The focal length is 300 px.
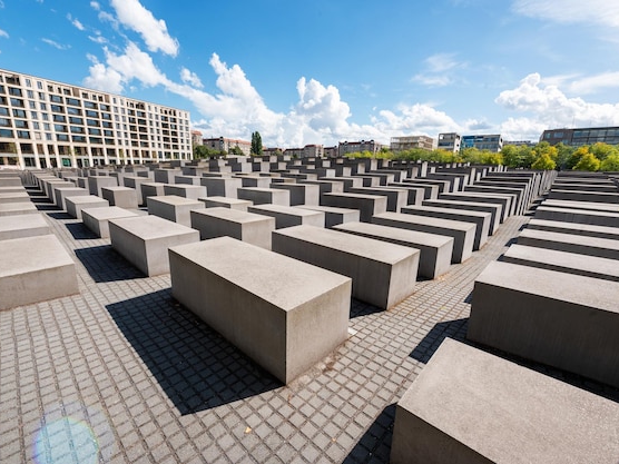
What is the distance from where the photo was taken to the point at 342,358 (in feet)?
17.2

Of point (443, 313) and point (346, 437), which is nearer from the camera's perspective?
point (346, 437)

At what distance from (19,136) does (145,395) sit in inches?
3438

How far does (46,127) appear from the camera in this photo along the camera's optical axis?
67.2 m

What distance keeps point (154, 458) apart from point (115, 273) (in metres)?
6.52

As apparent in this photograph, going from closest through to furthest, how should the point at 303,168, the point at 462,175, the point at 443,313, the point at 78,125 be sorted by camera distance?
the point at 443,313 → the point at 462,175 → the point at 303,168 → the point at 78,125

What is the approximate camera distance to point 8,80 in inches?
2382

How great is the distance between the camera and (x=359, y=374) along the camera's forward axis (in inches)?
192

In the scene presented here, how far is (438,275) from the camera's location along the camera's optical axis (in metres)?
9.38

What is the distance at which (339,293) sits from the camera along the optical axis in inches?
203

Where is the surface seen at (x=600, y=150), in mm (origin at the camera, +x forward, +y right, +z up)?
(67178, 61462, 17204)

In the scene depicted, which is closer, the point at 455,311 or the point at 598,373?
the point at 598,373

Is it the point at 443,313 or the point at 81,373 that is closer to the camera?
the point at 81,373

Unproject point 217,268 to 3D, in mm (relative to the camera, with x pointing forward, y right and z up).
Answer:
(5578, -1724, -686)

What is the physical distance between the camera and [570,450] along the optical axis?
263cm

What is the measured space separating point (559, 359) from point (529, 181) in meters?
23.9

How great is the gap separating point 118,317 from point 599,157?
3619 inches

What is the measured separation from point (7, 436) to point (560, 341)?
785 cm

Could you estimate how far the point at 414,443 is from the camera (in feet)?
10.2

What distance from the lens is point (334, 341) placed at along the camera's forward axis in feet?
17.7

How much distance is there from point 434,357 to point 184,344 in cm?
414

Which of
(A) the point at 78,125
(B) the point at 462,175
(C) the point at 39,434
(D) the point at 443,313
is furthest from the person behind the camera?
(A) the point at 78,125

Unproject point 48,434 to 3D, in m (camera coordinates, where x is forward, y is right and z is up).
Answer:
(3.49, -3.13, -2.42)
